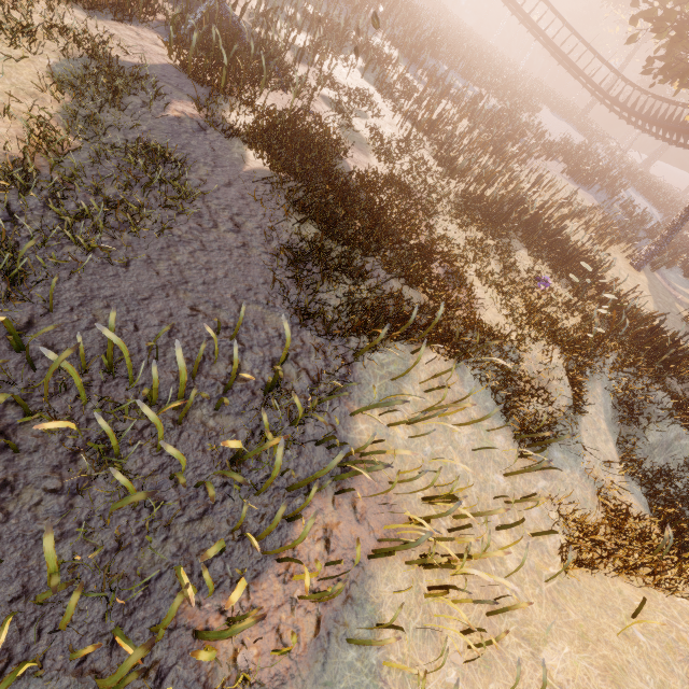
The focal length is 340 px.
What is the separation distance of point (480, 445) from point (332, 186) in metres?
7.47

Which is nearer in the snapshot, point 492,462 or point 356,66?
point 492,462

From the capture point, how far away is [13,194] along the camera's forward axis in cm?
521

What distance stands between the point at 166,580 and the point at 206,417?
1.80 m

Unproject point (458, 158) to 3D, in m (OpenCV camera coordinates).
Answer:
(5.12, -8.37, 15.52)

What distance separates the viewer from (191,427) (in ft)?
14.5

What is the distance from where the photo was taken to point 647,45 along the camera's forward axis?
56.6 metres

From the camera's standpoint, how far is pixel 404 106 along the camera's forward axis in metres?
17.1

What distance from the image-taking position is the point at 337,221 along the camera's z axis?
27.2 feet

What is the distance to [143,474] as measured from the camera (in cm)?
390

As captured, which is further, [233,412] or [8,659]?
[233,412]

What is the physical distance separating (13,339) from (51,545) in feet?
8.22

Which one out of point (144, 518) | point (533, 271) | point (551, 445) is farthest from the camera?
point (533, 271)

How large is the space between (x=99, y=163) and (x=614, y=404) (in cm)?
1437

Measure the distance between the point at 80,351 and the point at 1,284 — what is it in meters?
1.62

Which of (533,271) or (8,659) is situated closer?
(8,659)

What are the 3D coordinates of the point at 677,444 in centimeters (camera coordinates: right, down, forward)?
(991, 296, 1025)

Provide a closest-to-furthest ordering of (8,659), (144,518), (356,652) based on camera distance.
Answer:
(8,659) → (144,518) → (356,652)

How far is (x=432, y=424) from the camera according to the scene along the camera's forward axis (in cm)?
700

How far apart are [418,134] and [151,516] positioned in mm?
17356

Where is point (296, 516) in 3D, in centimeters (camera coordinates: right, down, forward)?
(-58, 207, 415)

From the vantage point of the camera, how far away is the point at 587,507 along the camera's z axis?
27.4 feet

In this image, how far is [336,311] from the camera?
6.93 meters
